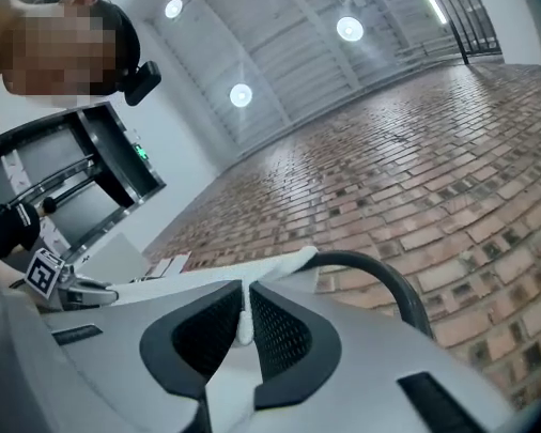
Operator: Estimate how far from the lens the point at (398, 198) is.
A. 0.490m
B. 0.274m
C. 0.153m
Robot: A.
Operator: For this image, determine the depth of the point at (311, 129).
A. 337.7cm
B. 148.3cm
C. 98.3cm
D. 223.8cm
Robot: D.
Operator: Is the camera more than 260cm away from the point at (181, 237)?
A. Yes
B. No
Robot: B.
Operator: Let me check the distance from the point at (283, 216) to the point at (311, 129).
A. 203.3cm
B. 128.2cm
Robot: A.
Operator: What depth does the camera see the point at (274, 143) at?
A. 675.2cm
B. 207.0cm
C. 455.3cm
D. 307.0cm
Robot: D.
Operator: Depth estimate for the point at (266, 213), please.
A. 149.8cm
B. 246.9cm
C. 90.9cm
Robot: C.
